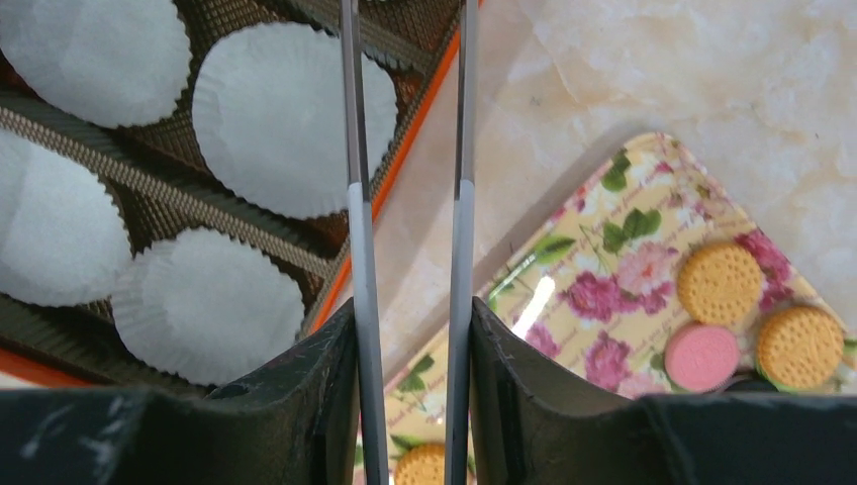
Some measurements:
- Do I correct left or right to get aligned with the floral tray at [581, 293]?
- Aligning the TCP with the floral tray at [581, 293] requires a shift to the right.
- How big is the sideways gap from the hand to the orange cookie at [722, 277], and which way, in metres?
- The lateral shift required before the jaws line up with the orange cookie at [722, 277] is 0.174 metres right.
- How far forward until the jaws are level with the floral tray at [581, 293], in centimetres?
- Along the gripper's pointing direction, the floral tray at [581, 293] lies ahead of the fingertips by 6.5 centimetres.
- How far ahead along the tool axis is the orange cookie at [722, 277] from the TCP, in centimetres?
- The gripper's remaining advance to be level with the orange cookie at [722, 277] is 6.6 centimetres.
